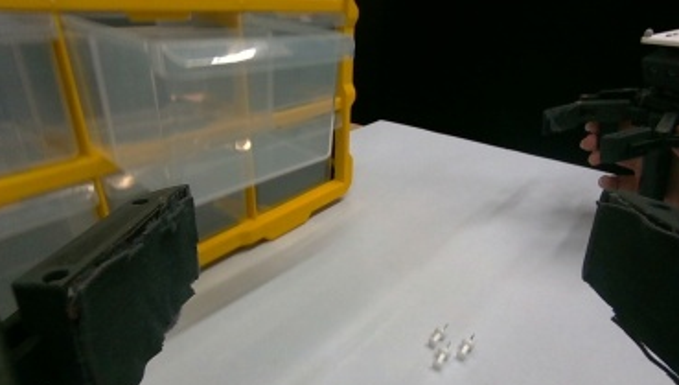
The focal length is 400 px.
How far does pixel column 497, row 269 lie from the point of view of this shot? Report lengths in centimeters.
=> Around 35.5 centimeters.
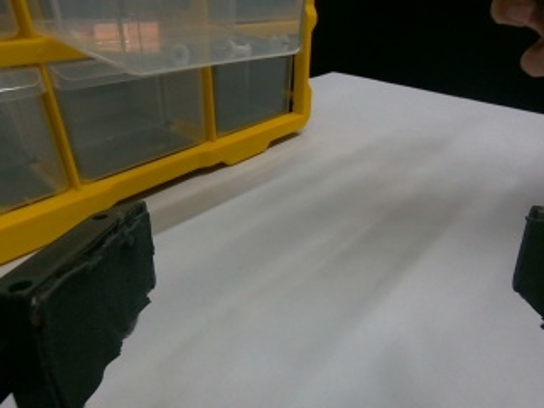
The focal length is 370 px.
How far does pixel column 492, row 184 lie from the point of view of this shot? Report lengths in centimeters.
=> Around 33.3 centimeters.
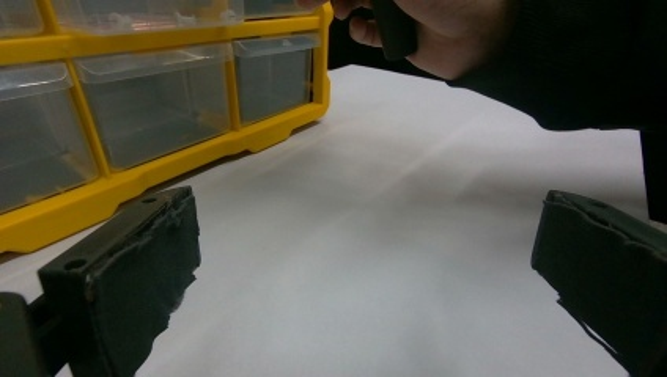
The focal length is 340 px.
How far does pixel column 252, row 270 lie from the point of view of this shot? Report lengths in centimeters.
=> Around 21.0 centimeters.
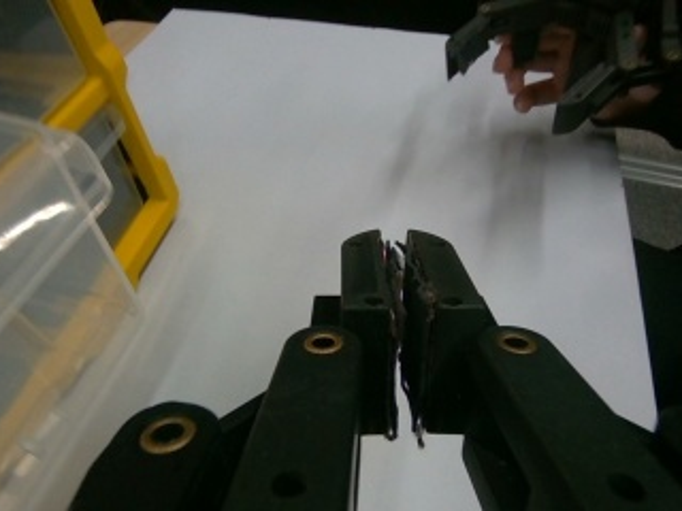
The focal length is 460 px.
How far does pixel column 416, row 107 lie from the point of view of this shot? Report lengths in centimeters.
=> Around 43.2 centimeters.
